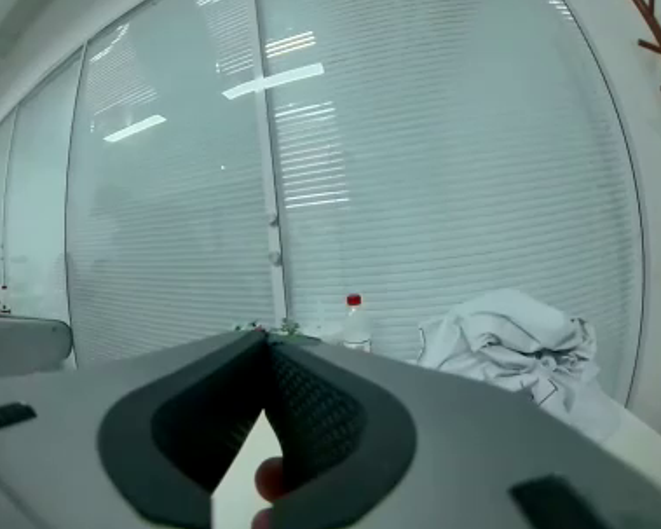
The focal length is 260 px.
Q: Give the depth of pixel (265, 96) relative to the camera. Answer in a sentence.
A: I'd say 66.5 centimeters.
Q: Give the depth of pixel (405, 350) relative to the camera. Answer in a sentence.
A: I'd say 69.9 centimeters.
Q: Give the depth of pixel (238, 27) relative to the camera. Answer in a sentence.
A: I'd say 63.7 centimeters.
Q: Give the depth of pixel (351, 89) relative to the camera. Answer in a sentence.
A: I'd say 63.9 centimeters.
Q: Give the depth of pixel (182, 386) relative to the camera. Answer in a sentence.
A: I'd say 5.7 centimeters.
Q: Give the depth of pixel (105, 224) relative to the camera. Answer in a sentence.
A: I'd say 81.4 centimeters.
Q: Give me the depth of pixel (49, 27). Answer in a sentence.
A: That's 75.6 centimeters.
